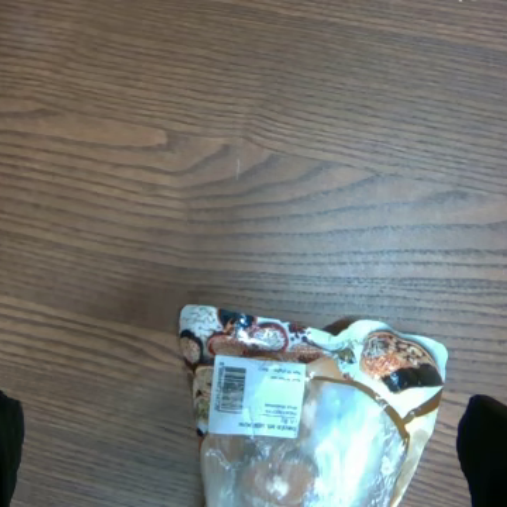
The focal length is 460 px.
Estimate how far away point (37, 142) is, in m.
0.288
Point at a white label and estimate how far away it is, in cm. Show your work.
Location: (258, 386)
Edges: (211, 394), (301, 402)
Size in the image = √((301 − 211)² + (402 − 394)²) = 90 px
Real size ≈ 4.7 cm
Depth = focal length × real size / size in the image = 460 × 4.7 / 90 = 24.0 cm
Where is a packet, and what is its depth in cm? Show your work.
Location: (314, 400)
Edges: (195, 406), (437, 406)
Size in the image = 437 − 195 = 242 px
Real size ≈ 13.6 cm
Depth = focal length × real size / size in the image = 460 × 13.6 / 242 = 25.9 cm
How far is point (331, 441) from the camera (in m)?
0.255
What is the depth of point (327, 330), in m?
0.272
